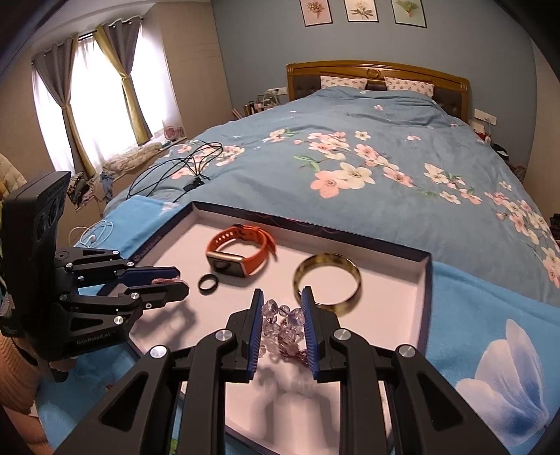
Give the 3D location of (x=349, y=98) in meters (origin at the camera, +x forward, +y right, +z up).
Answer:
(1.337, 0.531, 1.122)

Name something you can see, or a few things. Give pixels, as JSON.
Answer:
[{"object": "crystal bead bracelet", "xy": [283, 323]}]

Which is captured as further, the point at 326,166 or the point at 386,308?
the point at 326,166

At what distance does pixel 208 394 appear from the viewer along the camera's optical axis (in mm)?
48

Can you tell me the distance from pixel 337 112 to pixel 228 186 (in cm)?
83.4

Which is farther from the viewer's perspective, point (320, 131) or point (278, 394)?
point (320, 131)

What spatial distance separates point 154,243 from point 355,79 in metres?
2.006

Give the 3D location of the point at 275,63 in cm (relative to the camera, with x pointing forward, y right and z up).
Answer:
(175.9, -6.1, 196.2)

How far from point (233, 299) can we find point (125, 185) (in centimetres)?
213.5

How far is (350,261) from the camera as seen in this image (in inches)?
7.54

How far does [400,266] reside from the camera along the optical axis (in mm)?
177

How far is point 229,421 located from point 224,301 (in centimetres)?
11.0

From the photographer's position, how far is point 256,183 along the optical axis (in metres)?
0.462

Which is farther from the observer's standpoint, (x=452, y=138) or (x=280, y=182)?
(x=452, y=138)

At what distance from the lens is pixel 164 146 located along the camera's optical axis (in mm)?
1930

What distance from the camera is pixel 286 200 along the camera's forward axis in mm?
416

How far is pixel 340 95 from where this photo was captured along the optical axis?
1.382m

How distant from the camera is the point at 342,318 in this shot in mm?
163
